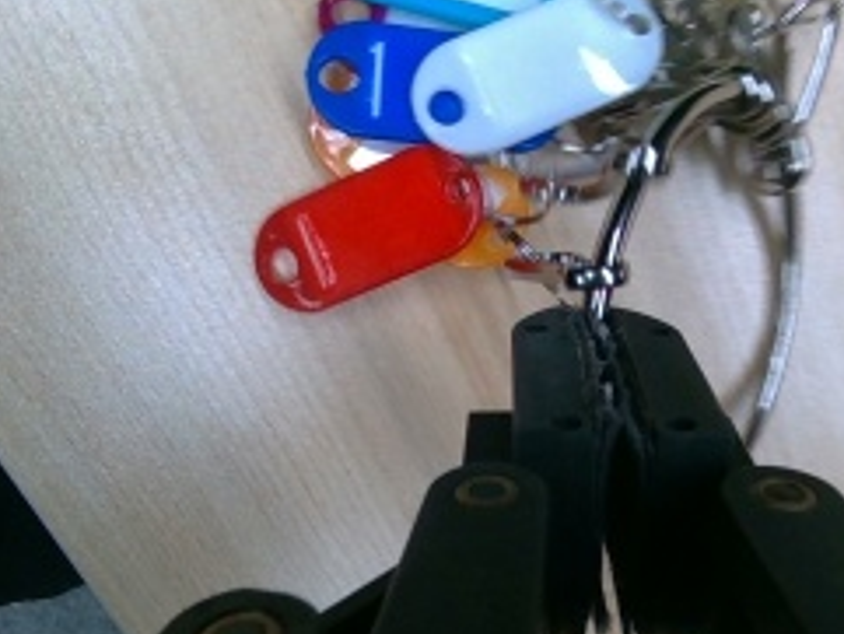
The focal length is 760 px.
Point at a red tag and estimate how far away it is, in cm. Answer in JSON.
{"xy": [390, 218], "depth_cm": 14.4}
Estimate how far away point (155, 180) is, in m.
0.147
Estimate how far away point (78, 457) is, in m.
0.156
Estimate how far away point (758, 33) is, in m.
0.154
